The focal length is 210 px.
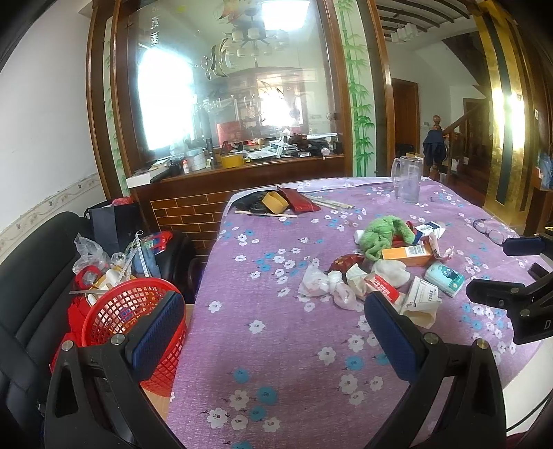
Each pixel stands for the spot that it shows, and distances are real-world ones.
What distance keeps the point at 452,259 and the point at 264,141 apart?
3.271 feet

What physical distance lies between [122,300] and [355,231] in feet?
1.691

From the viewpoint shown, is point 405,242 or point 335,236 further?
point 335,236

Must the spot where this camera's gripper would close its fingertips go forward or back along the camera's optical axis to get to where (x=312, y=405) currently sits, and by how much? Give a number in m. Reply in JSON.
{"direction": "forward", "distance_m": 0.044}

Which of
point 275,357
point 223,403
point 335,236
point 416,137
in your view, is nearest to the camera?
point 223,403

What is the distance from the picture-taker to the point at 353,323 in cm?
27.2

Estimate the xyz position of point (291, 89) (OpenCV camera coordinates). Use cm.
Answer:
(8.9, -75.8, 95.1)

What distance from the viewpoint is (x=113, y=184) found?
1.116 meters

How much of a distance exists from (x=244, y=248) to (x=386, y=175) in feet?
3.123

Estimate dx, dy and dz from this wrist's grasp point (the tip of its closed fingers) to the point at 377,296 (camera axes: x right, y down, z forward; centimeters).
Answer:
(5.2, -0.1, -3.4)

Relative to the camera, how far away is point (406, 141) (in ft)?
12.502

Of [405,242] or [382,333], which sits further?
[405,242]

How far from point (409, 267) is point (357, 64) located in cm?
112.6

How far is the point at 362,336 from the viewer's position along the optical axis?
25.0 centimetres

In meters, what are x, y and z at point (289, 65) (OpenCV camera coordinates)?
(0.078, -0.890, 0.881)

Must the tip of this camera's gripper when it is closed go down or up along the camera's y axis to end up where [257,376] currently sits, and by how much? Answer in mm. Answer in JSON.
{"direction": "down", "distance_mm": 144}

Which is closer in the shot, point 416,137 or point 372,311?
point 372,311

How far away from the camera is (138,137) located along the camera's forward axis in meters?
1.049

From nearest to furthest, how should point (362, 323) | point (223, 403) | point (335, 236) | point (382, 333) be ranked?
point (382, 333) < point (223, 403) < point (362, 323) < point (335, 236)

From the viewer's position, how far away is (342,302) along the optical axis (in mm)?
300

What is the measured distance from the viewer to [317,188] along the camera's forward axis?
2.611ft

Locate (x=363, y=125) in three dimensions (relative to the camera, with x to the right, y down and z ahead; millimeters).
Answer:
(500, -596, 1023)

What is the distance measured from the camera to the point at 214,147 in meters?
1.070

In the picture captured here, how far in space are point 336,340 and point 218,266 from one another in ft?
0.900

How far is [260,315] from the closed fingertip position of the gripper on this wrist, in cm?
20.3

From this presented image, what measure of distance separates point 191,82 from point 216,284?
3.747 feet

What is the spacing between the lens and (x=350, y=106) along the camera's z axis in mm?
869
